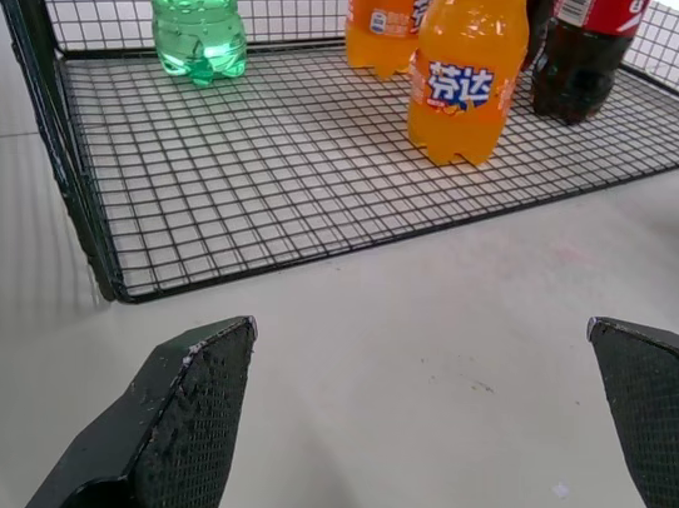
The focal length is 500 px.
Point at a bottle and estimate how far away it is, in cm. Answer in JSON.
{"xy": [474, 35], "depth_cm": 25.8}
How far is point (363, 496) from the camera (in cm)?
15.3
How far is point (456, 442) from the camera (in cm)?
17.1
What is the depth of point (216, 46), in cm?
33.3
